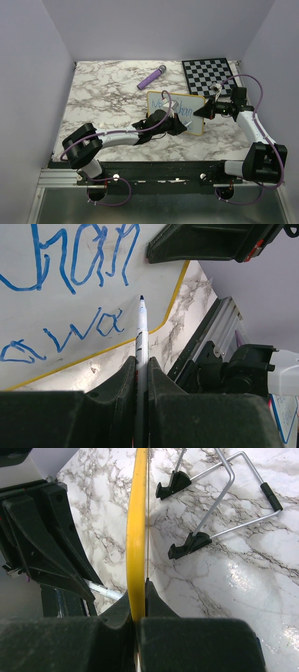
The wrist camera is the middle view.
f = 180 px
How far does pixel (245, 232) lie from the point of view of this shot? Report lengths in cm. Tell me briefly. Close to 13.9cm.
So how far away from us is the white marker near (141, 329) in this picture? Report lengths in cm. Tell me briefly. Around 14.0cm.
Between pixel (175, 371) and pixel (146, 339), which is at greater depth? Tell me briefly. Pixel (175, 371), by depth.
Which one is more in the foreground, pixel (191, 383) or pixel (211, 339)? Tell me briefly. Pixel (191, 383) is nearer the lens.
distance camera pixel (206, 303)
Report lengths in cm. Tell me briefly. Maybe 49.3cm.
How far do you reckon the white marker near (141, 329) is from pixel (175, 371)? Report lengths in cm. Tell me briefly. approx 24.9cm
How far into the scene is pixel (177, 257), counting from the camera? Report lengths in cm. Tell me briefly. Approximately 14.2cm.
